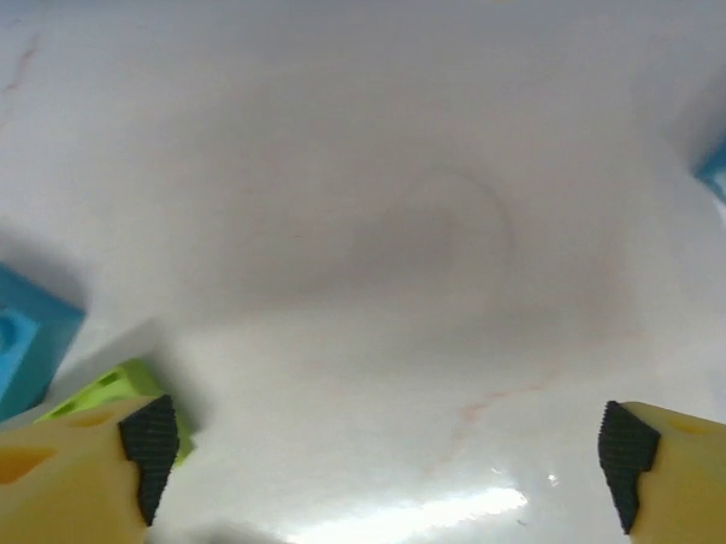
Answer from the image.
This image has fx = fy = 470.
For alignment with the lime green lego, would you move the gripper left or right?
Confirmed: left.
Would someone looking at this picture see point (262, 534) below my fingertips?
Yes.
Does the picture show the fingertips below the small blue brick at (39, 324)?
Yes.
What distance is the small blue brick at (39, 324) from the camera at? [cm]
About 12 centimetres from the camera.
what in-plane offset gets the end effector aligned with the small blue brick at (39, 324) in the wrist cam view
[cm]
Roughly 9 centimetres to the left and 0 centimetres up.
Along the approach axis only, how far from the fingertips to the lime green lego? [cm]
Still 3 centimetres.
